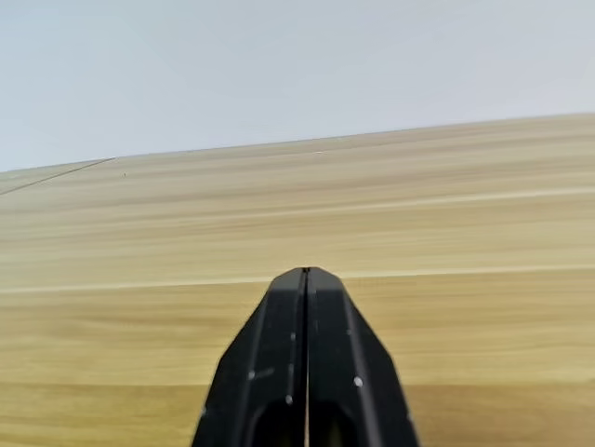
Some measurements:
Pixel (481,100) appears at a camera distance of 49.0 centimetres.
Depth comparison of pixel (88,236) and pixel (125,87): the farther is pixel (125,87).
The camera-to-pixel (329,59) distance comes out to 47.4 centimetres.
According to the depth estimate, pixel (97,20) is 45.7 centimetres from the camera.
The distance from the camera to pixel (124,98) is 51.6 centimetres.
